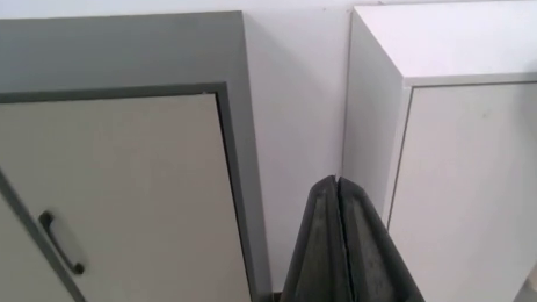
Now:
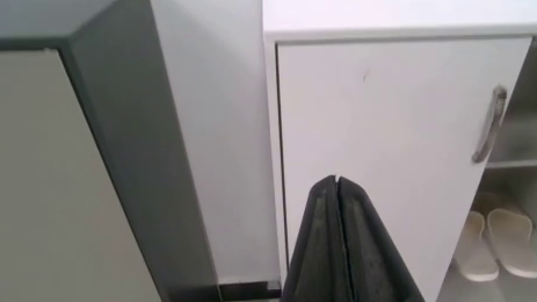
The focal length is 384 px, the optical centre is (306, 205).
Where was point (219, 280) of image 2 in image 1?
[274, 288]
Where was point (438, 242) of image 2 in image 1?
[519, 258]
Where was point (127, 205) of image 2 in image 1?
[243, 226]
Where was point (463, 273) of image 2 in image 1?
[532, 286]
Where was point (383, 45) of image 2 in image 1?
[505, 87]
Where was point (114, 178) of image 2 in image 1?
[238, 202]
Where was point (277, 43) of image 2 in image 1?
[414, 87]
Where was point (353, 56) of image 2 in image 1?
[477, 96]
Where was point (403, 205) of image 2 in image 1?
[493, 225]
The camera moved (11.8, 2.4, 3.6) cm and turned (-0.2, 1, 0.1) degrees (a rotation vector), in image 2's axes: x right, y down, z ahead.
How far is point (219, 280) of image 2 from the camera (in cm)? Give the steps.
Same point in image 1: (274, 288)
Lens distortion: small
With the camera's turn undone = (274, 288) rotated by (0.2, -1, -0.1) degrees = (267, 287)
Disparity in x = 267 - 219 = 48 px
Pixels from centre = 267 - 306 = -39 px
Depth = (focal length × move right - pixels from centre × move ahead) / disparity = (384 × 11.8 - (-39) × 3.6) / 48 = (4531.2 - (-140.4)) / 48 = 4671.6 / 48 = 97.3 cm
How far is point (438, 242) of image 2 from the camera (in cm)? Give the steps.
Same point in image 1: (519, 258)
Lens distortion: small
With the camera's turn undone = (519, 258) rotated by (0.2, -1, -0.1) degrees = (510, 256)
Disparity in x = 510 - 438 = 72 px
Pixels from centre = 510 - 306 = 204 px
Depth = (focal length × move right - pixels from centre × move ahead) / disparity = (384 × 11.8 - 204 × 3.6) / 72 = (4531.2 - 734.4) / 72 = 3796.8 / 72 = 52.7 cm
